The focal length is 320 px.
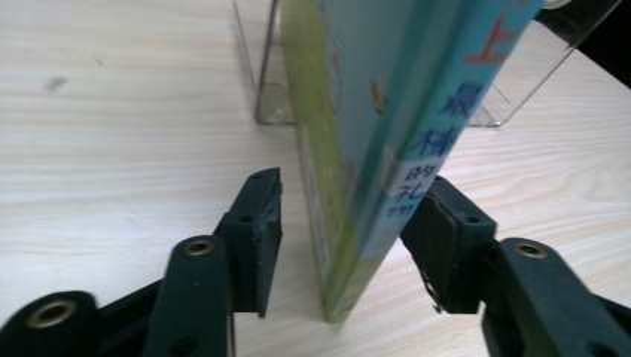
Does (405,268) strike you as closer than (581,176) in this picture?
Yes

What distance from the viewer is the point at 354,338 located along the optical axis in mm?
155

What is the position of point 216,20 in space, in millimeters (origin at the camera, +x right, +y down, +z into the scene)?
(-93, -150, 302)

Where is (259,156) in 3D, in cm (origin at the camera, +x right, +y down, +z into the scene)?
(-3.6, -1.4, 21.1)

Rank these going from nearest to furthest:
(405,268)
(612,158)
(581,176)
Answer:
(405,268)
(581,176)
(612,158)

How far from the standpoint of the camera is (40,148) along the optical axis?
0.175m

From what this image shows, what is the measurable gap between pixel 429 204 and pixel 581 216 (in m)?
0.252

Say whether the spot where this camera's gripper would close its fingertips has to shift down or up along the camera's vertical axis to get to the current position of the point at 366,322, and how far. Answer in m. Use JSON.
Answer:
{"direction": "down", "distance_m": 0.064}

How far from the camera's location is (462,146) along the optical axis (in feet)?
0.904

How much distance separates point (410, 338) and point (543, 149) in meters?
0.250

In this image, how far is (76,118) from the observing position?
0.194 m

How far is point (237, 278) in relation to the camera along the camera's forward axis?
0.078 meters

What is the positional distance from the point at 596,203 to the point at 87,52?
16.65 inches

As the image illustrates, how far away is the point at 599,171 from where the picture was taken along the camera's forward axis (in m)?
0.308

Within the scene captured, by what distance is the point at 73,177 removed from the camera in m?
0.169

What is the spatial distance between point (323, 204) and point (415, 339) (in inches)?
3.59

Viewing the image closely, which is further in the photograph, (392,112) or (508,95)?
(508,95)

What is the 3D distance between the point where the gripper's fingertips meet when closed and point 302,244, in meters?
0.073

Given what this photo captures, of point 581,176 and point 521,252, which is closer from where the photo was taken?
point 521,252

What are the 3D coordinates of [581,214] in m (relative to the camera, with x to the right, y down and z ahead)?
(0.215, 0.029, 0.259)

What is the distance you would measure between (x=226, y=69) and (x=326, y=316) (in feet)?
0.662

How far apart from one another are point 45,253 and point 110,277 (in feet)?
0.102

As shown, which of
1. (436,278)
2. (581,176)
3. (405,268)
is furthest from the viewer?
(581,176)

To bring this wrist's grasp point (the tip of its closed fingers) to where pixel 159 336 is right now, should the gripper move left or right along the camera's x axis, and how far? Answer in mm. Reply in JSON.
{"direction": "left", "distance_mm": 33}

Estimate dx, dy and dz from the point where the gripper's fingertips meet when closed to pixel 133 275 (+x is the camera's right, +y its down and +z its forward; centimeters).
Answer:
(-9.3, 3.7, 3.4)

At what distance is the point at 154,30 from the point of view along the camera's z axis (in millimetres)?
268

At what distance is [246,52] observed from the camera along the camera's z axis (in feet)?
0.911
